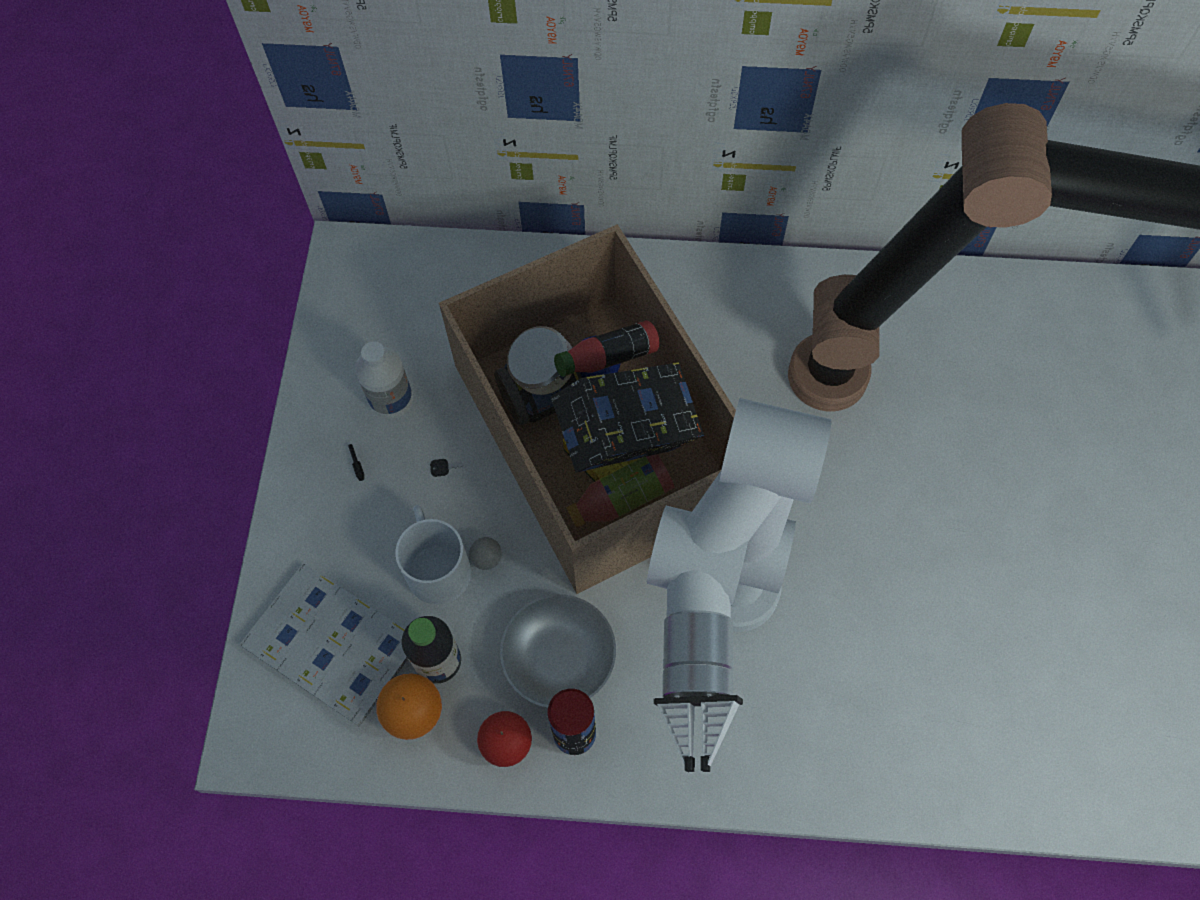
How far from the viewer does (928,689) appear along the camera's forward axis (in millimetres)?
1458

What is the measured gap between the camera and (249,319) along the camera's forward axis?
247.6 centimetres

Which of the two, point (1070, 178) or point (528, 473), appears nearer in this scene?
point (1070, 178)

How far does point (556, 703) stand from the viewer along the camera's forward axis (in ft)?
4.34

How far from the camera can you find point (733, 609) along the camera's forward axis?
1468 millimetres

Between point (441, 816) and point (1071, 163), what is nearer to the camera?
point (1071, 163)

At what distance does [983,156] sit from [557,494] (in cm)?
69.2

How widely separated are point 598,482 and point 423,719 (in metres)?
0.36

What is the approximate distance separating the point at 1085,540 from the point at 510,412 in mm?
783

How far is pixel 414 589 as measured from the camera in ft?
4.85

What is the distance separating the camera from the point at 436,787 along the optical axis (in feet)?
4.65

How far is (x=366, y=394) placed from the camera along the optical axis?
1.58 m

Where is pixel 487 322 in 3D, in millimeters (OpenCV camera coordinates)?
(-153, -173, 1585)

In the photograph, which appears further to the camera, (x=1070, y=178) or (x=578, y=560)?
(x=578, y=560)

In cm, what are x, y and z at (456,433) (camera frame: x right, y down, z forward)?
(-19.8, -2.3, 161.4)

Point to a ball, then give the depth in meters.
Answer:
(485, 553), 1.497 meters

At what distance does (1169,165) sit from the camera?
1210 millimetres

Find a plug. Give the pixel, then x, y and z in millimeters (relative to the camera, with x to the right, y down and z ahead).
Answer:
(356, 464), at (-330, 20, 1584)

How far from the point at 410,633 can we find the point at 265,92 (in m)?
0.74
